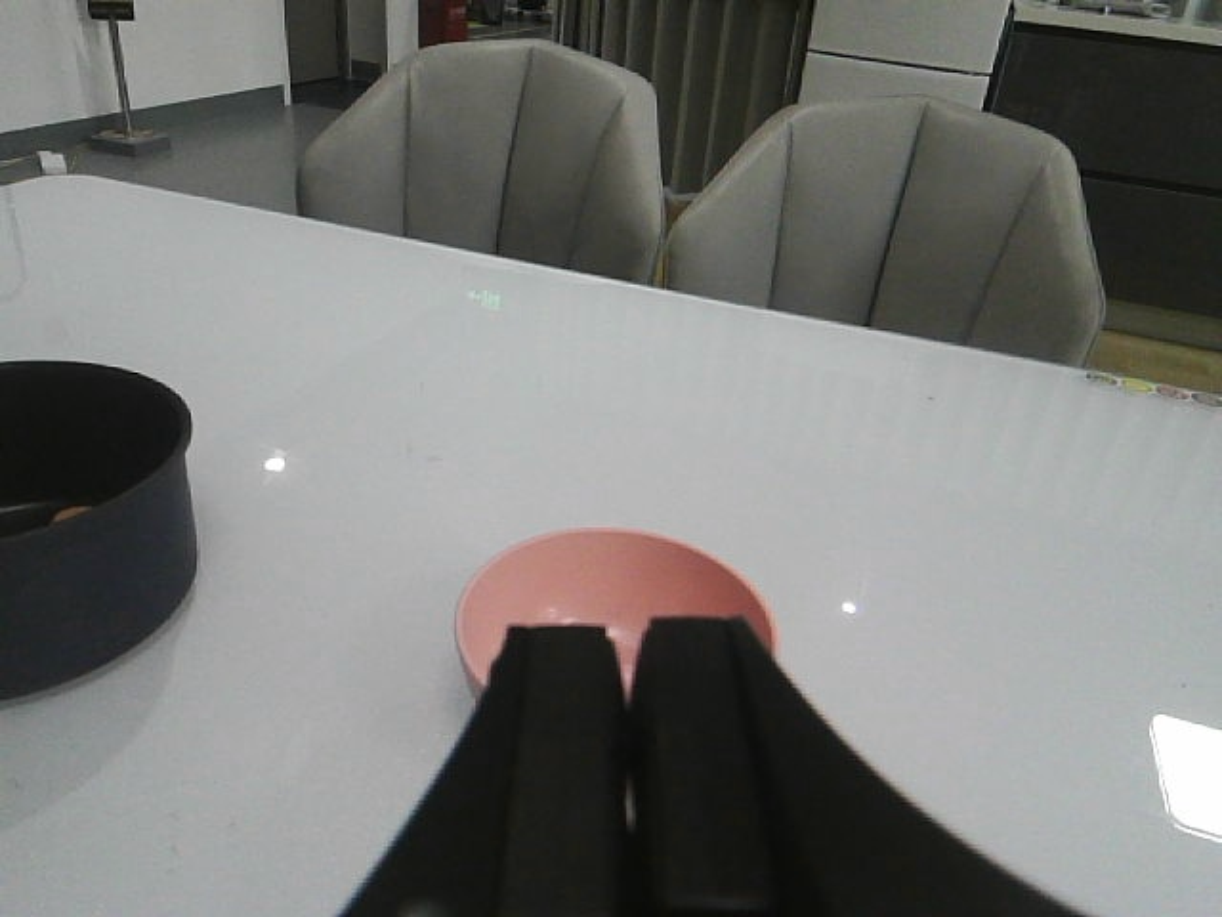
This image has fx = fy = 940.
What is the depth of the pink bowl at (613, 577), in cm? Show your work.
Real span ≈ 13.3 cm
Edges: (458, 612), (761, 601)
Span in the image = √((761 − 458)² + (612 − 601)²) = 303 px
Depth = focal length × real span / span in the image = 940 × 13.3 / 303 = 41.3 cm
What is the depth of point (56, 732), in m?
0.391
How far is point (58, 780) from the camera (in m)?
0.371
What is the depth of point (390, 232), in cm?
125.3
